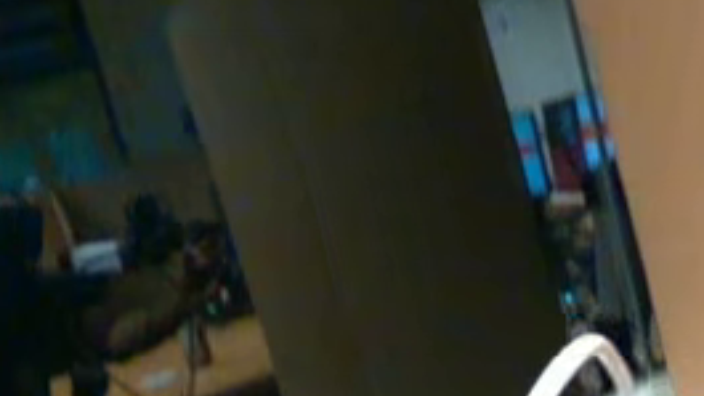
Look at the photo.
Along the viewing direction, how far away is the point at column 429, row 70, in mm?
516 millimeters
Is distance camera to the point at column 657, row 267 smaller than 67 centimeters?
yes
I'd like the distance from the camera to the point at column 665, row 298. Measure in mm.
400 millimeters
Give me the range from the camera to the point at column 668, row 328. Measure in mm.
404 millimeters
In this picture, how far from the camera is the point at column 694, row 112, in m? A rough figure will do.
0.35 meters
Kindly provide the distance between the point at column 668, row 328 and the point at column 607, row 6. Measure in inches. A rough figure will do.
6 inches
